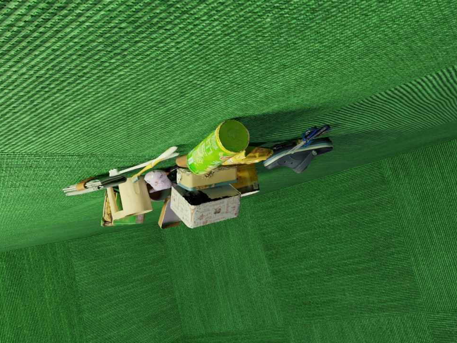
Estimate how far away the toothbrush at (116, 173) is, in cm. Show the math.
Edges: (109, 173), (178, 155)
Actual size across the view ≈ 17.5 cm
Size in the image = √((178 − 109)² + (173 − 155)²) = 71 px
Focal length ≈ 440 px
Distance from the camera = focal length × actual size ÷ size in the image = 440 × 17.5 ÷ 71 = 108.5 cm
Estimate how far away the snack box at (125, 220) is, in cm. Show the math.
Edges: (102, 214), (145, 214)
Actual size across the view ≈ 13.3 cm
Size in the image = 145 − 102 = 43 px
Distance from the camera = focal length × actual size ÷ size in the image = 440 × 13.3 ÷ 43 = 136.1 cm
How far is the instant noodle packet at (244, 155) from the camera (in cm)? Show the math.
Edges: (221, 164), (273, 151)
Actual size across the view ≈ 14.8 cm
Size in the image = √((273 − 221)² + (164 − 151)²) = 54 px
Distance from the camera = focal length × actual size ÷ size in the image = 440 × 14.8 ÷ 54 = 120.6 cm
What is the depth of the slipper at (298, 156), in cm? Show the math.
Edges: (268, 158), (331, 150)
Actual size across the view ≈ 20.5 cm
Size in the image = √((331 − 268)² + (158 − 150)²) = 64 px
Distance from the camera = focal length × actual size ÷ size in the image = 440 × 20.5 ÷ 64 = 140.9 cm
